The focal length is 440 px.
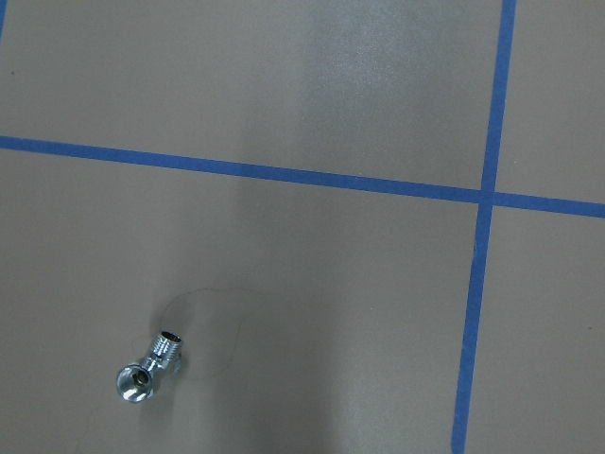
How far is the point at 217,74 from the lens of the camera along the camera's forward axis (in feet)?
1.126

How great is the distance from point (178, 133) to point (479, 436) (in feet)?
1.048

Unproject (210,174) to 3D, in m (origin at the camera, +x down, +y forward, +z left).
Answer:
(-0.040, 0.340, 0.071)

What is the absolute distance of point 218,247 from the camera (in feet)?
1.105

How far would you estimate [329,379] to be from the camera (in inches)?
12.83

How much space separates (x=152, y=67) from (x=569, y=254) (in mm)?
347

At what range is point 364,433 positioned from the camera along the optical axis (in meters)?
0.322

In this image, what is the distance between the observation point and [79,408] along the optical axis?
13.30 inches

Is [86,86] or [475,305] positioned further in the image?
[86,86]

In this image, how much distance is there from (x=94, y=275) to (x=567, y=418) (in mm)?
368

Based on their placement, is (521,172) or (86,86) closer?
(521,172)

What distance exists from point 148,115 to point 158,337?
0.171 meters

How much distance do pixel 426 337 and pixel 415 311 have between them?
0.020 meters

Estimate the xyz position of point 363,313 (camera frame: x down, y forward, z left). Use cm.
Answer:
(6.5, 32.7, -4.6)

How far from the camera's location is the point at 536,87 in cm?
32.5

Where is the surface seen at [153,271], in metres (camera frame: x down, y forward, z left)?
(0.035, 0.339, 0.115)

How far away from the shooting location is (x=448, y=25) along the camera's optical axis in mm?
332

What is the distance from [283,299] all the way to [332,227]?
66 mm

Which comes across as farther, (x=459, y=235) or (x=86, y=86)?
(x=86, y=86)

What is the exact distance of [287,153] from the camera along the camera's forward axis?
336mm

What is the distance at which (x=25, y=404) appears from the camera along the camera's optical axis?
0.341 m
